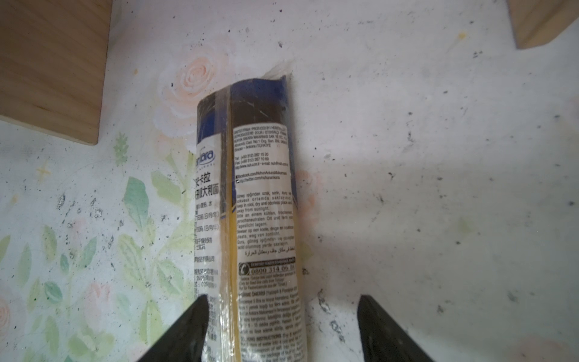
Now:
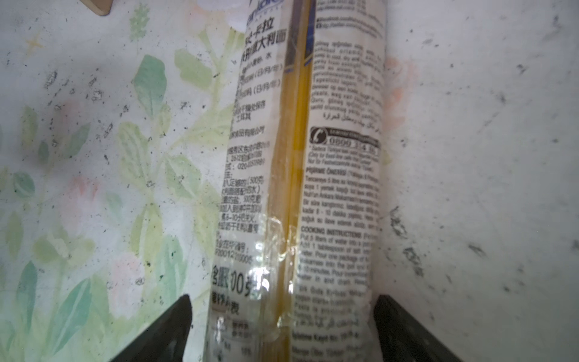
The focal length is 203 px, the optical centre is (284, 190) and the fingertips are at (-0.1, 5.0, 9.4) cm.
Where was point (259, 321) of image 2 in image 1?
out of view
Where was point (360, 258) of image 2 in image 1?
[282, 352]
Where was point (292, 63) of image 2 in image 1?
[224, 212]
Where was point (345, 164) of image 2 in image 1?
[263, 287]
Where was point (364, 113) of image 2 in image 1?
[275, 242]
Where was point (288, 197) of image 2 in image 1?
[230, 316]
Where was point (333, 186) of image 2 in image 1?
[257, 305]
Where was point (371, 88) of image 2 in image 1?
[279, 219]
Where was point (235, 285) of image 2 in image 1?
out of view
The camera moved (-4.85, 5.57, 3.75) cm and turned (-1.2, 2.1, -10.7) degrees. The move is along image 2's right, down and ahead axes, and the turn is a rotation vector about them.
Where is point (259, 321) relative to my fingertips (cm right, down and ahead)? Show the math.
In image 1: out of view, so can't triangulate
Estimated depth ≈ 7.8 cm
Right of the camera ≈ -1.0 cm
Down from the camera ≈ 4.7 cm
Offset = (right, down, depth) − fingertips = (-1.0, 4.7, 7.8) − (-0.1, 5.0, 9.4) = (-0.9, -0.3, -1.6) cm
Would the fingertips close on that exact spot? maybe
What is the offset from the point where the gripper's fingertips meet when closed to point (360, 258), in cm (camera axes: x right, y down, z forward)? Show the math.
In image 1: (282, 352)
Lens distortion: small
Corrected for the turn = (282, 352) rotated by (1.2, -2.1, 10.7) degrees = (245, 342)
Shift in x = 245 − 360 = -115 px
Pixels from centre = 245 − 284 = -39 px
Depth = (focal length × move right − pixels from centre × move ahead) / shift = (203 × (-4.85) − (-39) × 3.75) / (-115) = (-984.55 − (-146.25)) / (-115) = -838.3 / (-115) = 7.3 cm
Right of the camera ≈ 2.8 cm
Down from the camera ≈ 2.3 cm
Offset = (right, down, depth) − fingertips = (2.8, 2.3, 7.3) − (-0.1, 5.0, 9.4) = (2.9, -2.7, -2.1) cm
Would the fingertips close on that exact spot? no
